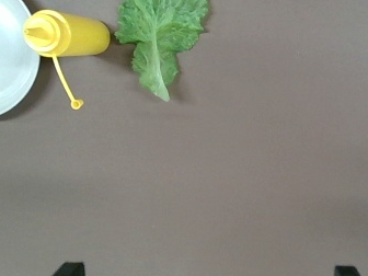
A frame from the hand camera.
1. How far back from the lens is the point at column 103, row 113? Roughly is fine.
24 inches
2. How far back from the lens is the ruffled lettuce leaf at column 163, row 21? Roughly is fine.
22 inches
3. How far back from the lens is the yellow squeeze bottle at column 69, row 35? Roughly is fine.
18 inches
4. How far back from the lens is the point at column 3, row 250? Roughly is fine.
27 inches
5. How far back from the lens is the point at column 224, row 162? Roughly is fine.
24 inches
6. How far back from the lens is the point at column 327, row 217? Roughly is fine.
23 inches
7. Check: the point at column 292, row 226 nearer than 12 inches to camera? True or false?
False
8. the depth at the point at column 278, row 216? Roughly is fine.
24 inches
